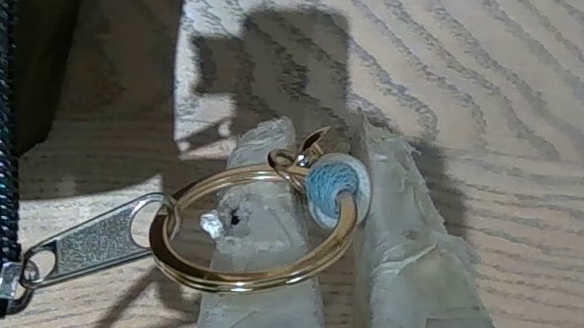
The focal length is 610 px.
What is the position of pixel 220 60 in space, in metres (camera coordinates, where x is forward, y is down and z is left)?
(0.260, -0.044, 0.031)

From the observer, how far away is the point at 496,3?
283mm

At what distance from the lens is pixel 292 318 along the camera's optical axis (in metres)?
0.081

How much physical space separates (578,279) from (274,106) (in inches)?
7.31

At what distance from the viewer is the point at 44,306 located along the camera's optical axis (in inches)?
10.34

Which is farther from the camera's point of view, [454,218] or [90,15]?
[454,218]

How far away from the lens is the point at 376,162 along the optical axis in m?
0.106

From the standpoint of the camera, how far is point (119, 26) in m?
0.248

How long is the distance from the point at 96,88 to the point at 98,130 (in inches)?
0.69

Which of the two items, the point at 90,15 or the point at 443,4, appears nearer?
the point at 90,15

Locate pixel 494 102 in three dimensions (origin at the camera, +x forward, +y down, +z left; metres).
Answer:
(0.291, -0.029, -0.094)

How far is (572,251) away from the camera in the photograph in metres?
0.316

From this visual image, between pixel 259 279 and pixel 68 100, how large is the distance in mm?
191

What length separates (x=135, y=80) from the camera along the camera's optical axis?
25.3 cm

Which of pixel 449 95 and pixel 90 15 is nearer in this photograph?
pixel 90 15

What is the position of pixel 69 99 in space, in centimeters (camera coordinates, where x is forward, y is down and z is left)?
(24.9, -2.7, 9.2)

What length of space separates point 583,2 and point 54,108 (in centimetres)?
24.5

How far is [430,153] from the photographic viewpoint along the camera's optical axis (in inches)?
11.38

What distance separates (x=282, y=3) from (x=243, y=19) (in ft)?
0.059

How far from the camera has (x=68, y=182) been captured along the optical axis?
0.837 feet

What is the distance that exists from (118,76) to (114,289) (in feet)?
0.311
